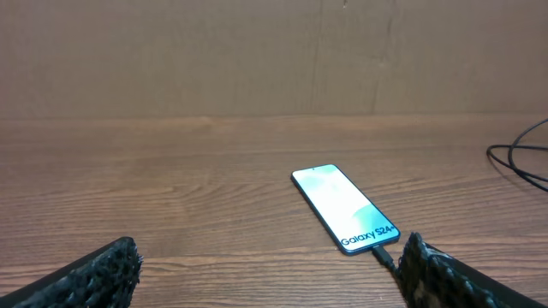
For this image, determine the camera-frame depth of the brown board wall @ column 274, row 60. I'd estimate 557 mm.
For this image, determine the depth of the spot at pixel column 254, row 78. I'd estimate 572 mm.
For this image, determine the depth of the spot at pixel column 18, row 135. I'd estimate 513 mm.
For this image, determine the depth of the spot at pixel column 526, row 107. I'd estimate 661 mm.
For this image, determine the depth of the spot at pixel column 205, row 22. I'd estimate 512 mm.
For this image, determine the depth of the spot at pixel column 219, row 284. I'd estimate 263 mm.
